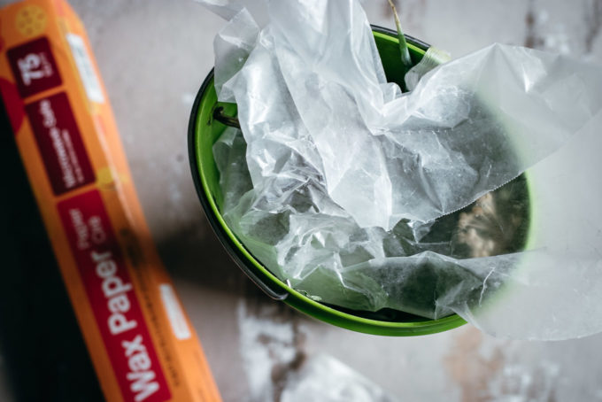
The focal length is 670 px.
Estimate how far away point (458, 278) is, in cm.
37.3
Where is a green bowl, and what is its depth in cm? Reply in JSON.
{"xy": [247, 260], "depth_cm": 36.5}
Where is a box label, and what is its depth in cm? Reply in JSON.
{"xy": [59, 143], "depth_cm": 45.8}
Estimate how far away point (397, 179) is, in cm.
38.7
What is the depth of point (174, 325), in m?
0.468
